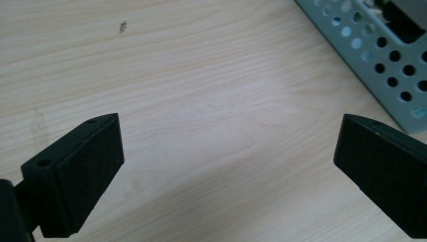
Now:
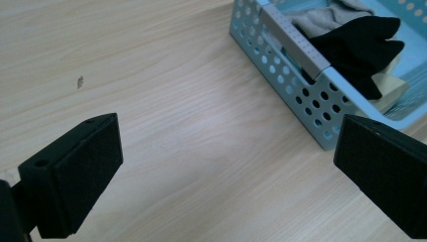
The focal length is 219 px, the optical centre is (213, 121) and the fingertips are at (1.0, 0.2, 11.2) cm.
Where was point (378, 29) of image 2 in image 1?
out of view
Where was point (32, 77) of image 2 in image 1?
[73, 16]
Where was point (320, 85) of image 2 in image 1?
[425, 42]
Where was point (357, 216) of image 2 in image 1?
out of view
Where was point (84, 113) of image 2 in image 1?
[124, 59]
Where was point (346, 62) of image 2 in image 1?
out of view
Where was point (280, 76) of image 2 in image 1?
[357, 39]
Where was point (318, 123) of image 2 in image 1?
[406, 96]
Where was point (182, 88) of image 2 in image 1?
[236, 45]
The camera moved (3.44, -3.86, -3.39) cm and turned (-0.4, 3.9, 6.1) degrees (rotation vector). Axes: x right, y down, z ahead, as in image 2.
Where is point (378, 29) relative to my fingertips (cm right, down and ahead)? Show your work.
Match in image 1: out of view, so can't triangulate
Estimated depth ~ 22.7 cm
Right of the camera = (x - centre x) * depth / focal length = (378 - 213) * 22.7 / 219 = 17.1 cm
Down from the camera = (y - centre y) * depth / focal length = (29 - 121) * 22.7 / 219 = -9.5 cm
From the fingertips = (right, down, depth) - fingertips = (17.1, -9.5, 22.7) - (1.0, 0.2, 11.2) = (16.1, -9.7, 11.5) cm
If I closed now, would that point be between the fingertips? no
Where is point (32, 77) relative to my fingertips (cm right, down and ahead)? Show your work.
Match in image 1: (73, 16)
Lens distortion: small
Without the rotation = (73, 16) rotated by (0.4, -3.9, -6.1) degrees = (39, 26)
Parallax in y = 26 - 77 = -51 px
Pixels from centre = 26 - 121 = -95 px
Depth = (focal length * move down - pixels from centre * move ahead) / parallax = (219 * (-3.86) - (-95) * (-3.39)) / (-51) = (-845.34 - 322.05) / (-51) = -1167.39 / (-51) = 22.9 cm
Right of the camera ~ -19.1 cm
Down from the camera ~ -4.7 cm
From the fingertips = (right, down, depth) - fingertips = (-19.1, -4.7, 22.9) - (1.0, 0.2, 11.2) = (-20.1, -4.9, 11.7) cm
If I closed now, would that point be between the fingertips? no
